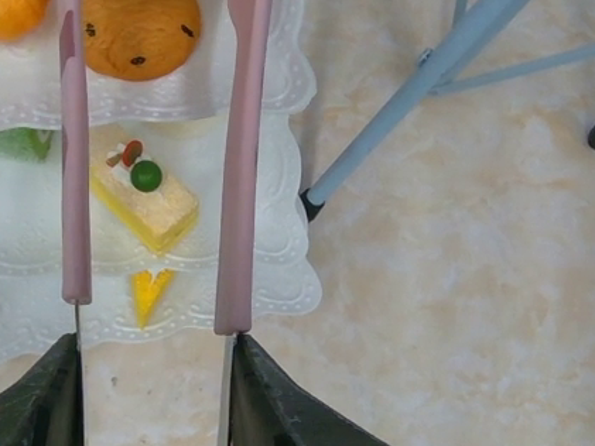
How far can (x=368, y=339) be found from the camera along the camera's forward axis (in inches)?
17.85

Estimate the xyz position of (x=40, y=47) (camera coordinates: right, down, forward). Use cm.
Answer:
(-8.2, -5.7, 18.8)

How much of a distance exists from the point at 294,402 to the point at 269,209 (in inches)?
8.51

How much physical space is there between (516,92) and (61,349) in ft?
1.592

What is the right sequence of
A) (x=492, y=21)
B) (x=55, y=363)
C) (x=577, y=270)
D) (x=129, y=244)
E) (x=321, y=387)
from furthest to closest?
1. (x=577, y=270)
2. (x=321, y=387)
3. (x=492, y=21)
4. (x=129, y=244)
5. (x=55, y=363)

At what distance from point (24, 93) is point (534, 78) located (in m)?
0.456

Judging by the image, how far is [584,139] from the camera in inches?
21.06

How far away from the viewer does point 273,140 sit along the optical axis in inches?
12.60

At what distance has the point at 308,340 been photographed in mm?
444

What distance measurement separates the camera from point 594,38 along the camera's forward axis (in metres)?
0.568

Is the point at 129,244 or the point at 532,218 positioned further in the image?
the point at 532,218

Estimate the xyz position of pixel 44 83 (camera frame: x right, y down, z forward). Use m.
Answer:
(-0.080, -0.044, 0.185)

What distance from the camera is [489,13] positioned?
316 mm

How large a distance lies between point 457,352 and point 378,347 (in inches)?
2.29

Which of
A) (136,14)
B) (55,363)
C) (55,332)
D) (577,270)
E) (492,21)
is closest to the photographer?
(55,363)

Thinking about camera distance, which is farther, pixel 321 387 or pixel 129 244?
pixel 321 387

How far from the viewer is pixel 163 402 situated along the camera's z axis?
1.342 ft

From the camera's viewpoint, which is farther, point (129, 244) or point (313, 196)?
point (313, 196)

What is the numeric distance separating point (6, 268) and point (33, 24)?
139 mm

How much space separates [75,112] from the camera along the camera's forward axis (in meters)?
0.132

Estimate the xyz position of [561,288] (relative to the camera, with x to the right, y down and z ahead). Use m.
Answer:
(0.192, 0.050, 0.497)

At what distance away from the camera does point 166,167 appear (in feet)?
0.935

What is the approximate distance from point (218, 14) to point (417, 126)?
0.330 metres
